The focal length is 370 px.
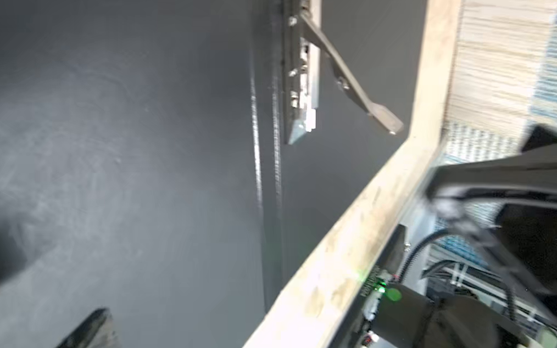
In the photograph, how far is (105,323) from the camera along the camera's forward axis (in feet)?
0.309

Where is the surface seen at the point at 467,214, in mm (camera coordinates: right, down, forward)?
(81, 15, 160)

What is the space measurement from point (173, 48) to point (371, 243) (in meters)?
0.361

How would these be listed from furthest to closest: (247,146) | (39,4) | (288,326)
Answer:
(288,326)
(247,146)
(39,4)

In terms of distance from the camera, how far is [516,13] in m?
0.468

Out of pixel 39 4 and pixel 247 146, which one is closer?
pixel 39 4

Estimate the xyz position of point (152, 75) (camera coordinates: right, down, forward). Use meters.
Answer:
(-0.041, -0.030, 0.116)

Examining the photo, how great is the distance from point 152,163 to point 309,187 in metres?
0.122

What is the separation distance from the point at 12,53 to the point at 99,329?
64mm

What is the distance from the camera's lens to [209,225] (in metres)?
0.167

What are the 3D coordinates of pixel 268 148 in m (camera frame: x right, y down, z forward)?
(-0.005, -0.013, 0.179)

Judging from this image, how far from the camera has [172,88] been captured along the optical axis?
0.407ft

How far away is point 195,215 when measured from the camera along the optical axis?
15.7 cm

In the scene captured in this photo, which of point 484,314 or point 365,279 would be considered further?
point 365,279

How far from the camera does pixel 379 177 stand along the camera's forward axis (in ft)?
1.258

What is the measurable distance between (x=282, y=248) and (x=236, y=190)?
7.6 cm

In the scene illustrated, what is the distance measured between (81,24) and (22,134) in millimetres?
31

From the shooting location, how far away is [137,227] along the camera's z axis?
0.137m

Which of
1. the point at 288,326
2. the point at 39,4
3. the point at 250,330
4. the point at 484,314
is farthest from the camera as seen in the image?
the point at 484,314

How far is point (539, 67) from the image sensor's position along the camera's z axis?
48.8 cm

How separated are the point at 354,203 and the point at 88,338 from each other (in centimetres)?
27.9

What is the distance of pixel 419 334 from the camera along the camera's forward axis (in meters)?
0.417

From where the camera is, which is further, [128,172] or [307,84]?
[307,84]
